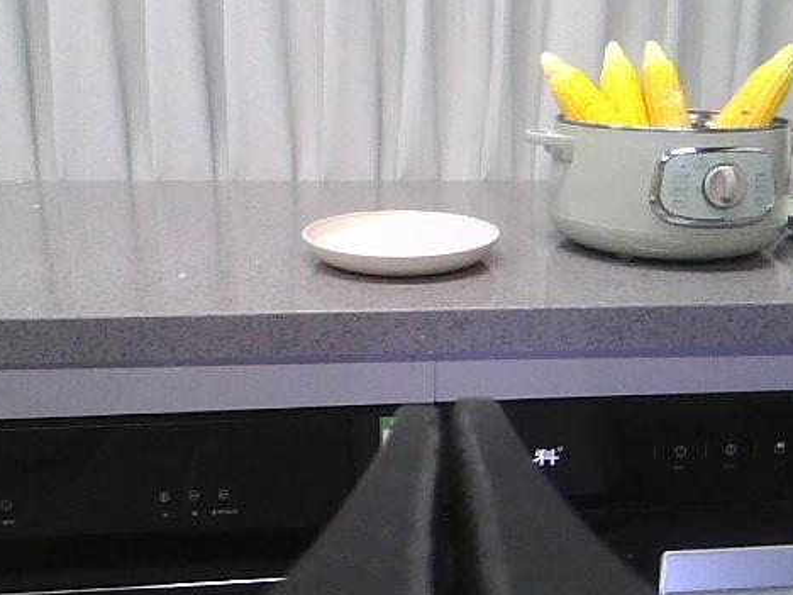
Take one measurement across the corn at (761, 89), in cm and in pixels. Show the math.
Physical size ≈ 4.3 cm
Edges: (747, 78), (780, 105)
Size in the image = √((780 - 747)² + (105 - 78)²) = 43 px
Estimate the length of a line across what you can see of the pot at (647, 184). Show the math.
Physical size ≈ 22.9 cm
Edges: (549, 184), (788, 184)
Size in the image = 788 - 549 = 239 px
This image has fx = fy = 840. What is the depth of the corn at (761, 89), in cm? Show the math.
Distance from the camera = focal length × physical size / size in the image = 840 × 4.3 / 43 = 84.0 cm
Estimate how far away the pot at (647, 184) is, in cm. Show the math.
Distance from the camera = focal length × physical size / size in the image = 840 × 22.9 / 239 = 80.5 cm
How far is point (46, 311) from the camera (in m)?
0.671
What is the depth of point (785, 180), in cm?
82.4
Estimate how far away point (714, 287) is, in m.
0.750
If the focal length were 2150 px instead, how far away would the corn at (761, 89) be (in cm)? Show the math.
Distance from the camera = focal length × physical size / size in the image = 2150 × 4.3 / 43 = 215.0 cm
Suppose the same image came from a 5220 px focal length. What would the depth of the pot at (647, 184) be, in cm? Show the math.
Distance from the camera = focal length × physical size / size in the image = 5220 × 22.9 / 239 = 500.2 cm
